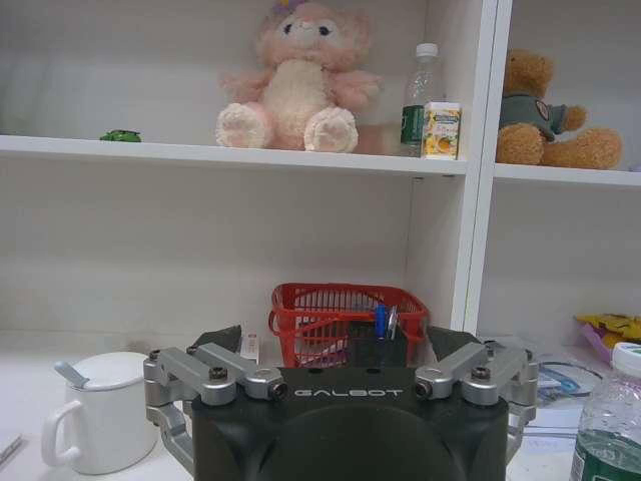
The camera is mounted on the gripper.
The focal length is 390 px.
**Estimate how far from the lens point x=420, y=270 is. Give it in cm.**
68.4

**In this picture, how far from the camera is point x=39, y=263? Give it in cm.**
73.2

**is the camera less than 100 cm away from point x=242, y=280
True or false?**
true

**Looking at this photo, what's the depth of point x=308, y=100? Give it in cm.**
58.2

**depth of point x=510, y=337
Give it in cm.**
79.7

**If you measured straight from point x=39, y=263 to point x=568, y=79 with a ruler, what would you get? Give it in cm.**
105.6

